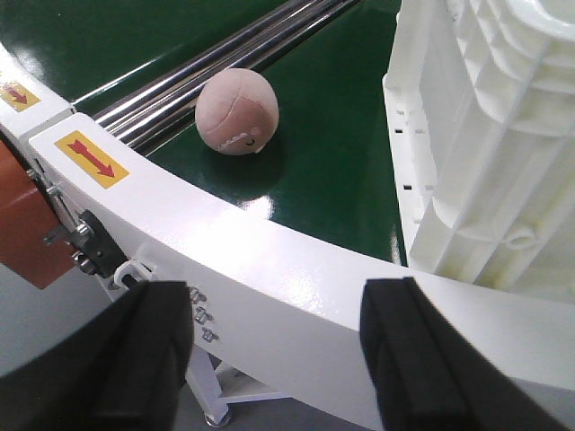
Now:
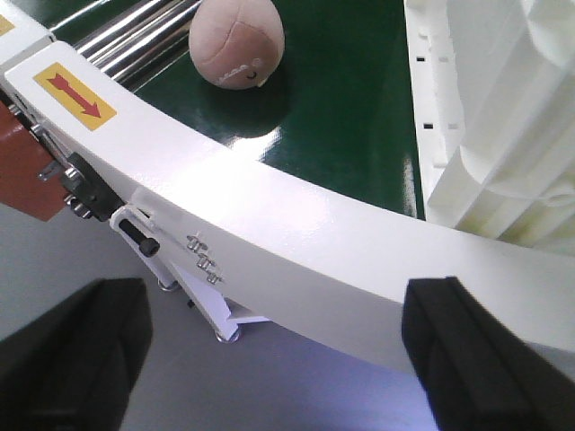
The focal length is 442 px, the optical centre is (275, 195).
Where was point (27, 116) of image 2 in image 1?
[43, 180]
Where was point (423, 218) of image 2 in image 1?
[405, 266]
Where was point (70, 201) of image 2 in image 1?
[77, 257]
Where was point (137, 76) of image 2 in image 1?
[148, 144]
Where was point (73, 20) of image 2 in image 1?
[92, 95]
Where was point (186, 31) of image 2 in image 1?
[193, 107]
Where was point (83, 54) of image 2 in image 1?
[100, 124]
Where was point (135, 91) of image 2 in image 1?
[146, 155]
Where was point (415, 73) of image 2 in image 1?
[394, 143]
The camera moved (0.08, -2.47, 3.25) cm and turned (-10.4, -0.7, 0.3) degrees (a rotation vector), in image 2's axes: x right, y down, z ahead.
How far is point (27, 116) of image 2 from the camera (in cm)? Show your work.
Match in image 1: (43, 180)
Lens distortion: small
Corrected for the turn = (43, 180) rotated by (10.4, 0.7, -0.3) degrees = (44, 100)
Parallax in x = 44 - 27 = 17 px
Pixels from centre = 44 - 275 = -231 px
Depth = (focal length · move right - pixels from centre · move ahead) / parallax = (442 · 0.08 - (-231) · 3.25) / 17 = (35.36 - (-750.75)) / 17 = 786.11 / 17 = 46.2 cm
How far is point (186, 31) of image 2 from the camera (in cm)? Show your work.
Match in image 1: (193, 107)
Lens distortion: small
Corrected for the turn = (193, 107) rotated by (10.4, 0.7, -0.3) degrees = (194, 20)
Parallax in y = 20 - 31 = -11 px
Pixels from centre = 20 - 195 = -175 px
Depth = (focal length · move down - pixels from centre · move ahead) / parallax = (442 · (-2.47) - (-175) · 3.25) / (-11) = (-1091.74 - (-568.75)) / (-11) = -522.99 / (-11) = 47.5 cm
